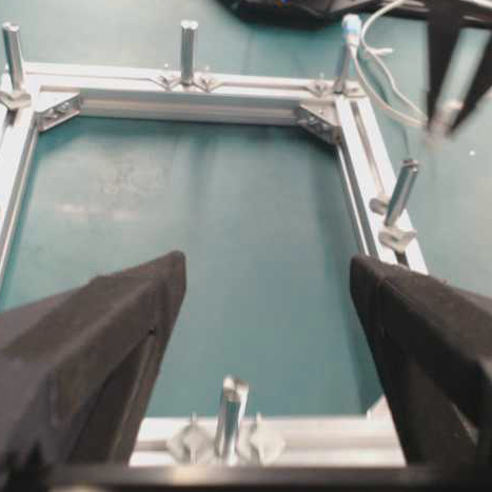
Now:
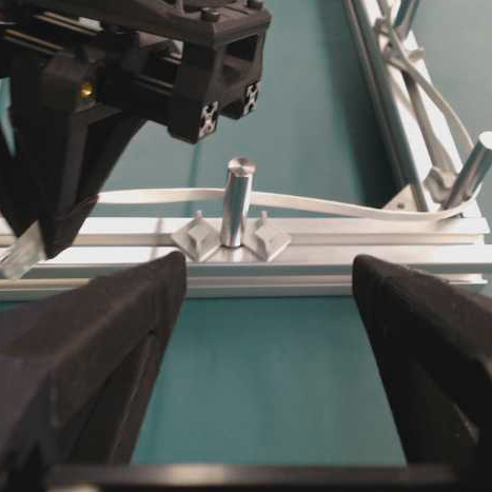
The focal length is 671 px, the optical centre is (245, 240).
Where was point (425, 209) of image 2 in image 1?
hidden
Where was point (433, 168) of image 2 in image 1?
hidden
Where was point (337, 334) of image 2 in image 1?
out of view
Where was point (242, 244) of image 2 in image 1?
[236, 452]
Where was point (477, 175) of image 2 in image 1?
hidden
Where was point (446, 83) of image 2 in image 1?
[437, 254]
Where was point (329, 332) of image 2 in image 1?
out of view
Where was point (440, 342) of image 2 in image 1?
on the gripper
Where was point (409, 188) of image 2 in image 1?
hidden
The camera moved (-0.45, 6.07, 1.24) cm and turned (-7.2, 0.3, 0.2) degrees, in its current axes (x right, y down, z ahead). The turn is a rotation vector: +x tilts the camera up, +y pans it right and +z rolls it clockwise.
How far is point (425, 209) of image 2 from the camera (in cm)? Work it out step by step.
Same point in image 1: hidden, so can't triangulate
Estimated depth ≈ 36.7 cm
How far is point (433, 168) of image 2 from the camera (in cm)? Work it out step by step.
Same point in image 1: hidden, so can't triangulate
Estimated depth ≈ 37.5 cm
